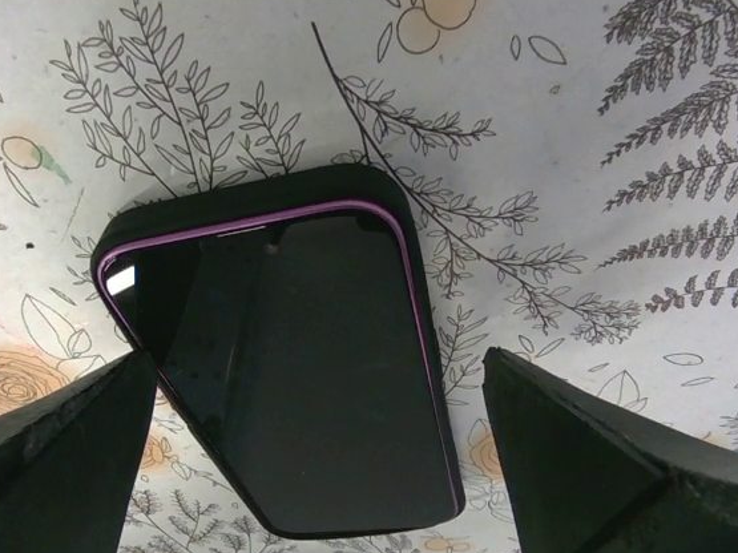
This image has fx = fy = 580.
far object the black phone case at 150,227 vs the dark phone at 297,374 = the dark phone
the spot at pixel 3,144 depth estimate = 117 mm
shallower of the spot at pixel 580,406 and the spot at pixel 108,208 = the spot at pixel 580,406
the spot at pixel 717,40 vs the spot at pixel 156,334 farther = the spot at pixel 156,334
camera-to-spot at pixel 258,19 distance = 106 mm
